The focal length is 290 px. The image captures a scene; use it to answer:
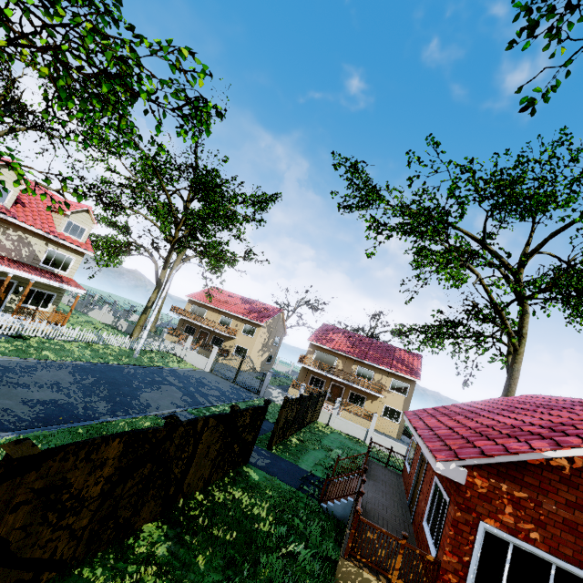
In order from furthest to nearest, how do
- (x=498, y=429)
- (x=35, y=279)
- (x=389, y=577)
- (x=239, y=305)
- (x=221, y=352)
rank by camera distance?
1. (x=239, y=305)
2. (x=221, y=352)
3. (x=35, y=279)
4. (x=498, y=429)
5. (x=389, y=577)

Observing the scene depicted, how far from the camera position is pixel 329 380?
35.3 metres

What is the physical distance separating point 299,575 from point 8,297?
23545 millimetres

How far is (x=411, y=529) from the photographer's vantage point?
31.5 ft

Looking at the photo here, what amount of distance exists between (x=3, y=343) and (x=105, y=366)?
4970 mm

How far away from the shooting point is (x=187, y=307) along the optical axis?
44.1m

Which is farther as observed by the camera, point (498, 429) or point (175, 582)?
point (498, 429)

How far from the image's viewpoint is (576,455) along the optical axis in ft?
19.9

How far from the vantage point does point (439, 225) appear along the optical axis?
19.9m

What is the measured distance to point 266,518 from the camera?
8.56 metres

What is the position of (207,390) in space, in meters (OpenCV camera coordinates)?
(-6.29, 7.38, 21.77)

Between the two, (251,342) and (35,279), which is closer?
(35,279)

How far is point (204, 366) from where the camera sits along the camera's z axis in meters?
29.2

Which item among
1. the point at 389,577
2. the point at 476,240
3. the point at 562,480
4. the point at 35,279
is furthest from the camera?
the point at 476,240

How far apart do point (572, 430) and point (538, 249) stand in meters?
25.9

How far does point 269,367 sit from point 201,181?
30.5m

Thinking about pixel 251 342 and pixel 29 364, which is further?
pixel 251 342

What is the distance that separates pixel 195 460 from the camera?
806 centimetres

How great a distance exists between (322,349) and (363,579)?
98.2 feet

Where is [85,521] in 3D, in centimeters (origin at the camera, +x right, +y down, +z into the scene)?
(-363, 405, 513)

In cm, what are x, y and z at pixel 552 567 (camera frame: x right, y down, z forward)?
(529, 559, 591)

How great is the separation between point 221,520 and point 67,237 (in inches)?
883

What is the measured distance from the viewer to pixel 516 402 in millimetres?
12609
